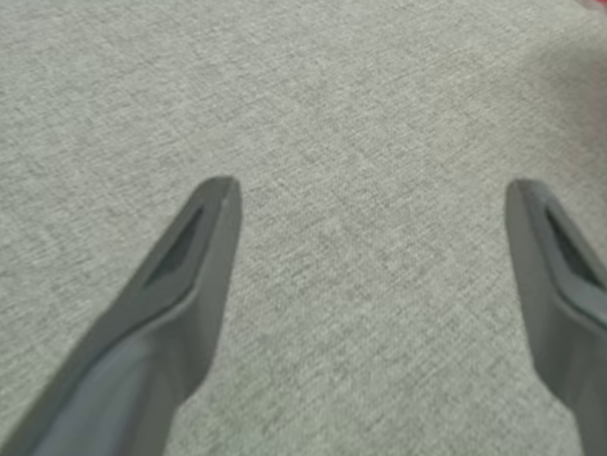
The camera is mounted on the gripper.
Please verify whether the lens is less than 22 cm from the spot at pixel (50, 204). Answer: Yes.
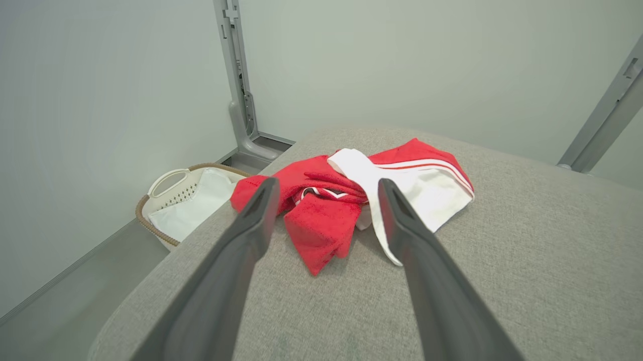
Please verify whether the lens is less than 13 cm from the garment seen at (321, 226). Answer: No.
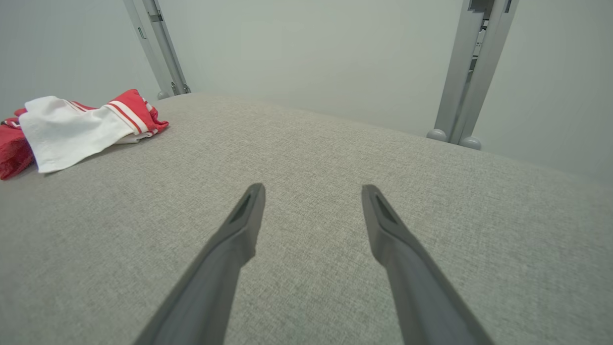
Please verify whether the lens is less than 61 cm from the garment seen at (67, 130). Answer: Yes.
